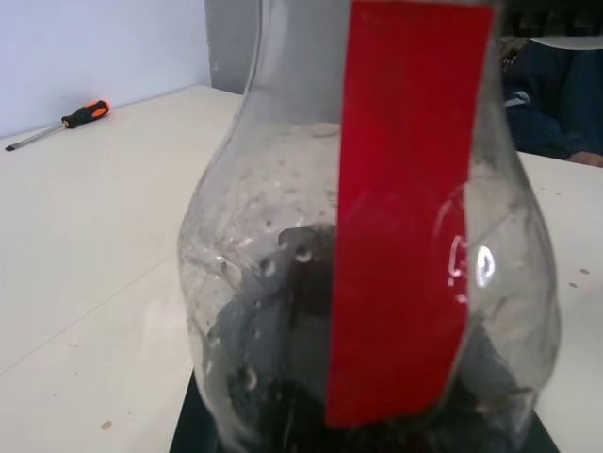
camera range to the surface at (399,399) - 6.5 centimeters.
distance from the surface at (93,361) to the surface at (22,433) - 4.9 centimeters.
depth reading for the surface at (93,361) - 23.9 centimeters.
